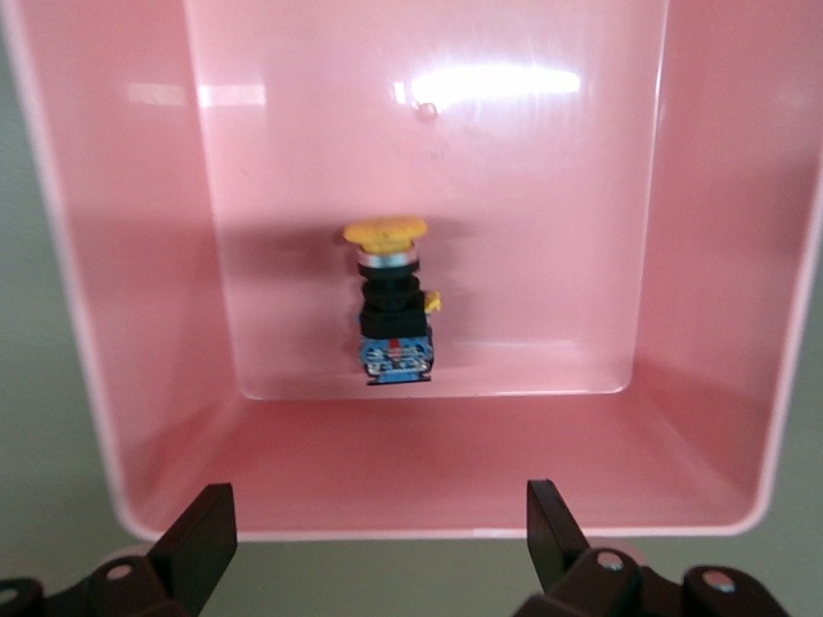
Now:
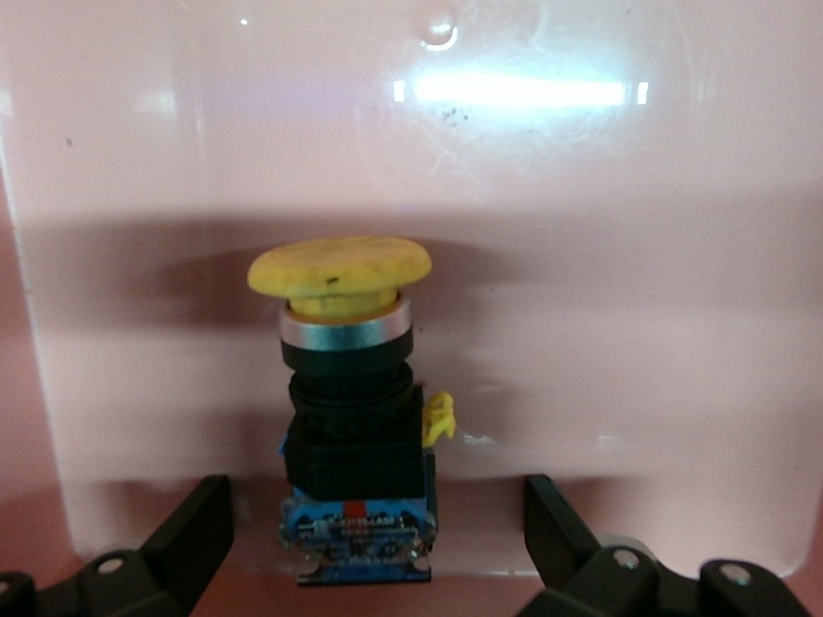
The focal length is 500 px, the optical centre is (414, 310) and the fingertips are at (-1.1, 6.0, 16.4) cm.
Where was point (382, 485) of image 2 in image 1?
[406, 331]
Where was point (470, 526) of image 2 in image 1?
[451, 362]
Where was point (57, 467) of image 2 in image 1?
[232, 344]
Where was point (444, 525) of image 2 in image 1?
[437, 359]
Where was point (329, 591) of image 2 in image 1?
[383, 388]
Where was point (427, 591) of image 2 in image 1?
[428, 392]
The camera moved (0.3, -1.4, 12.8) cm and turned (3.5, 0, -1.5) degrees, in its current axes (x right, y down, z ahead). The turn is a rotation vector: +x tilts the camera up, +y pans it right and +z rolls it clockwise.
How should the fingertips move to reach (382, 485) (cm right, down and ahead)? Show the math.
In image 1: (406, 331)
Lens distortion: small
Corrected for the turn = (406, 331) rotated by (-3.5, 0, 1.5) degrees = (405, 361)
Shift in y = 361 - 485 = -124 px
Pixels from centre = 361 - 310 = 51 px
Depth = (focal length × move down - pixels from centre × move ahead) / shift = (500 × (-1.4) - 51 × 12.8) / (-124) = (-700 - 652.8) / (-124) = -1352.8 / (-124) = 10.9 cm
Right of the camera = (x - centre x) × depth / focal length = (382 - 414) × 10.9 / 500 = -0.7 cm
Down from the camera = (y - centre y) × depth / focal length = (485 - 310) × 10.9 / 500 = 3.8 cm
Offset = (right, down, depth) - fingertips = (-0.7, 3.8, 10.9) - (-1.1, 6.0, 16.4) = (0.4, -2.2, -5.5) cm
Between the fingers? no
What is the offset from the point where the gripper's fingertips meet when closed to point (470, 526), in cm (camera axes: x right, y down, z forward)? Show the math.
In image 1: (451, 362)
Lens distortion: small
Corrected for the turn = (451, 362) rotated by (-3.5, 0, 1.5) degrees = (450, 394)
Shift in y = 394 - 526 = -132 px
Pixels from centre = 394 - 310 = 84 px
Depth = (focal length × move down - pixels from centre × move ahead) / shift = (500 × (-1.4) - 84 × 12.8) / (-132) = (-700 - 1075.2) / (-132) = -1775.2 / (-132) = 13.4 cm
Right of the camera = (x - centre x) × depth / focal length = (470 - 414) × 13.4 / 500 = 1.5 cm
Down from the camera = (y - centre y) × depth / focal length = (526 - 310) × 13.4 / 500 = 5.8 cm
Offset = (right, down, depth) - fingertips = (1.5, 5.8, 13.4) - (-1.1, 6.0, 16.4) = (2.6, -0.2, -3.0) cm
Between the fingers? maybe
